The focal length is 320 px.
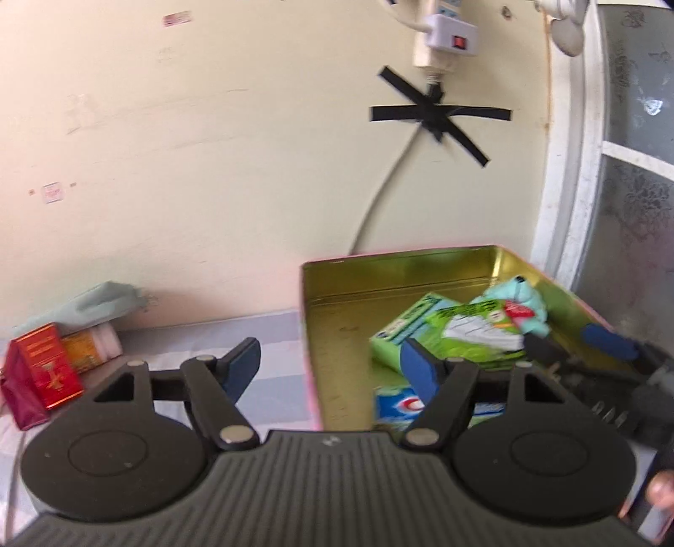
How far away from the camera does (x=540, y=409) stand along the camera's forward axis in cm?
6.1

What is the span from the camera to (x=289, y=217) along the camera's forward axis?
0.37 metres

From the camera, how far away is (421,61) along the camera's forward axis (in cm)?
29.9

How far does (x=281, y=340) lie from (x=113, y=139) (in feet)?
1.03

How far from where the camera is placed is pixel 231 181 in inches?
13.26

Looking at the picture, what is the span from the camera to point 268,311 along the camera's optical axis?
422 mm

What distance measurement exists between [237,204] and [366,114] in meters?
0.18

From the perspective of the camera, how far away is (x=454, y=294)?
43.1 centimetres

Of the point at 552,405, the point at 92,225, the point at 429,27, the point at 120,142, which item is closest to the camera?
the point at 552,405

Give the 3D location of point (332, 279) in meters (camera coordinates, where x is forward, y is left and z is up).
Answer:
(0.414, -0.005, -0.009)

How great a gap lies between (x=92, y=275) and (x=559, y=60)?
2.544ft

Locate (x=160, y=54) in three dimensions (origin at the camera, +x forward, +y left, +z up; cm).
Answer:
(24.7, 18.4, 23.9)

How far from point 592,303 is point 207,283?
0.64 metres

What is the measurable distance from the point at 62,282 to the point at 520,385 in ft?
1.62

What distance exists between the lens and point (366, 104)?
0.33m

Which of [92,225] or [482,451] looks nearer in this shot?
[482,451]

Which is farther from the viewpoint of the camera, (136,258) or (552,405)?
(136,258)

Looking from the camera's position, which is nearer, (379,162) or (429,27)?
(429,27)

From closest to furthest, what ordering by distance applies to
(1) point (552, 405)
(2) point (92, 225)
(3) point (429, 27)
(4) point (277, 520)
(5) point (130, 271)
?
1. (4) point (277, 520)
2. (1) point (552, 405)
3. (3) point (429, 27)
4. (2) point (92, 225)
5. (5) point (130, 271)

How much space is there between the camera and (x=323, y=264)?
401 mm

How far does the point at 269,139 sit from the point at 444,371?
0.31 m

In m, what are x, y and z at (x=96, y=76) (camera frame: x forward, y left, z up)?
(0.232, 0.265, 0.224)

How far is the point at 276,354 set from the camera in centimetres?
34.3
